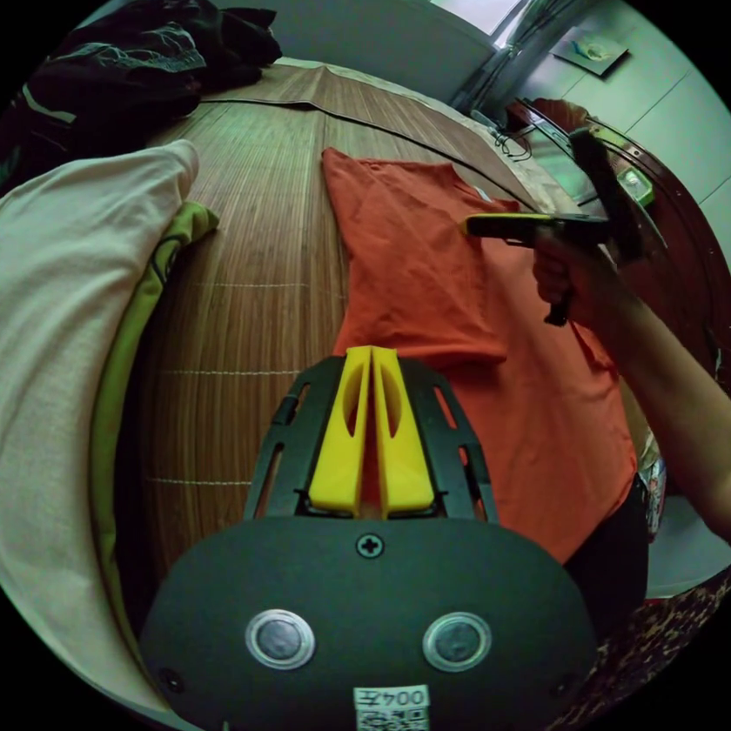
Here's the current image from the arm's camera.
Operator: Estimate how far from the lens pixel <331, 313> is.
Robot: 235 millimetres
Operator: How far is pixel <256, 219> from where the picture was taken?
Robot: 241 millimetres
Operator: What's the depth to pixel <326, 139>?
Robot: 351 millimetres
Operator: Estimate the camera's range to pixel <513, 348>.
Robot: 322 millimetres
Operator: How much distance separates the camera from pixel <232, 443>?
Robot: 170 millimetres
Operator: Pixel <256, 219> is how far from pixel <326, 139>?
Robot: 295 millimetres
